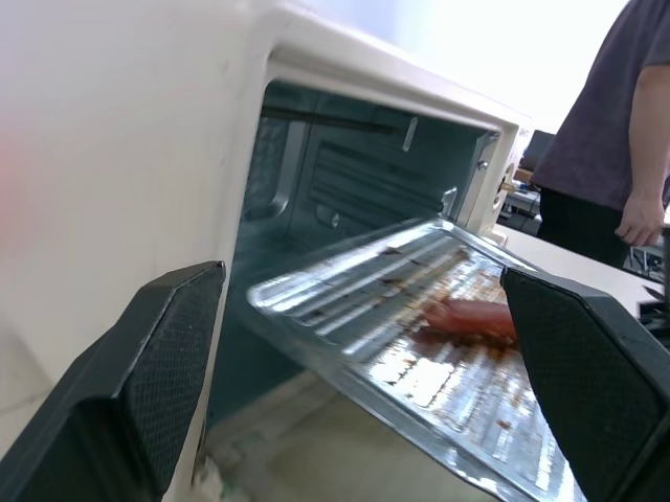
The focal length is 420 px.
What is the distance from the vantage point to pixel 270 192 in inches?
17.45

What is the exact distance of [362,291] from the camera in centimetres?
23.6

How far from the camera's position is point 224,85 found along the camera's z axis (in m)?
0.115

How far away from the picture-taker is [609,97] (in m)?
0.954

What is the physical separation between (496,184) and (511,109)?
0.253 feet

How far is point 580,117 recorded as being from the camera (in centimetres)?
98.9

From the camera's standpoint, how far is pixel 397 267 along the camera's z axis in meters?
0.275

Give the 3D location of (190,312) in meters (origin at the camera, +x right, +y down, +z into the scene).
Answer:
(-0.028, 0.012, 0.080)

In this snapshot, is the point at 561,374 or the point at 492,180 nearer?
the point at 561,374

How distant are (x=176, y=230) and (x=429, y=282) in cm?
18.2

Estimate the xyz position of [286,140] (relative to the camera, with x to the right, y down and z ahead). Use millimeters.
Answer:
(-50, -115, 423)

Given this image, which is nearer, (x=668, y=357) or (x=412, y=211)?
(x=668, y=357)

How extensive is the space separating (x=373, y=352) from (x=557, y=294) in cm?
12.0

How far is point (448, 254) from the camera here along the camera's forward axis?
328mm

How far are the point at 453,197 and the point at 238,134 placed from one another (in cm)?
30.4

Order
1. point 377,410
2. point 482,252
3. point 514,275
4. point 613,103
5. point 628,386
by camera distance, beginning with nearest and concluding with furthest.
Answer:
point 628,386
point 514,275
point 377,410
point 482,252
point 613,103

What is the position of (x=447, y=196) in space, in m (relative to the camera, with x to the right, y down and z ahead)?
(0.106, -0.053, 0.389)

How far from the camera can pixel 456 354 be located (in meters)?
0.212

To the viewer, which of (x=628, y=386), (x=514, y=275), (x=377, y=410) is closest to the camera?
(x=628, y=386)

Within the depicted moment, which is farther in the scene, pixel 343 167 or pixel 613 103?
pixel 613 103

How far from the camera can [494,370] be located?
0.682 ft

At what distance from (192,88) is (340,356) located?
119 mm

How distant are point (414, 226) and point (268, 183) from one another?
166 mm
